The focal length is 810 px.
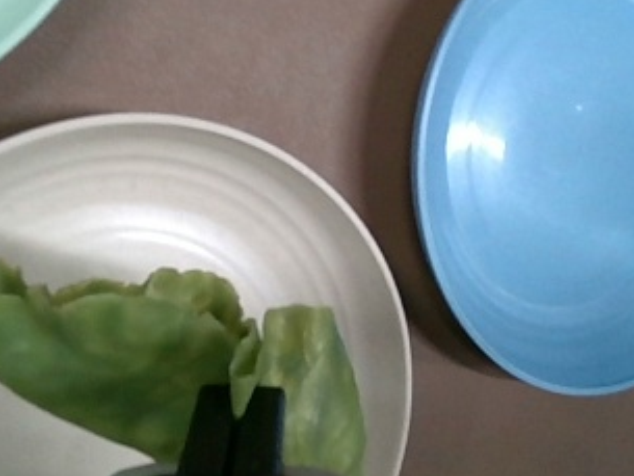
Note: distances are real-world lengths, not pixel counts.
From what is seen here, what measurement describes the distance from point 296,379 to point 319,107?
0.484 feet

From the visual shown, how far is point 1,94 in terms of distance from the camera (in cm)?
23.2

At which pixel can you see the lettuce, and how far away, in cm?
[119, 341], 15.4 cm

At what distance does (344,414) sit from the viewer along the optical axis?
0.16 m

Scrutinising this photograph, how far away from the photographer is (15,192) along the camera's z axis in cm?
22.6

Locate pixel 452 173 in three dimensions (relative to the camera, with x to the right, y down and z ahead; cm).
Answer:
(5.1, -2.5, 30.7)

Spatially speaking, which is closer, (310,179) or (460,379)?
(310,179)

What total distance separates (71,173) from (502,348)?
0.17 m

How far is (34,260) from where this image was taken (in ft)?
0.78

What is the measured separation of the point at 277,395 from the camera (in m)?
0.16

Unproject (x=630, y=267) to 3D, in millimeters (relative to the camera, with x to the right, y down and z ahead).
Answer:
(137, 12, 360)

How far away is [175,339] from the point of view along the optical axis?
15.5 cm

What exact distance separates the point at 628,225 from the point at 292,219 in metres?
0.17

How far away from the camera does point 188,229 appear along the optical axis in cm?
26.0

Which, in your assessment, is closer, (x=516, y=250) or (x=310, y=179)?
(x=310, y=179)

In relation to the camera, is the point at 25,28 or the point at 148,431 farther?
the point at 25,28

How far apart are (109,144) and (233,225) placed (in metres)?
0.05

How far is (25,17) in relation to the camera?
208mm
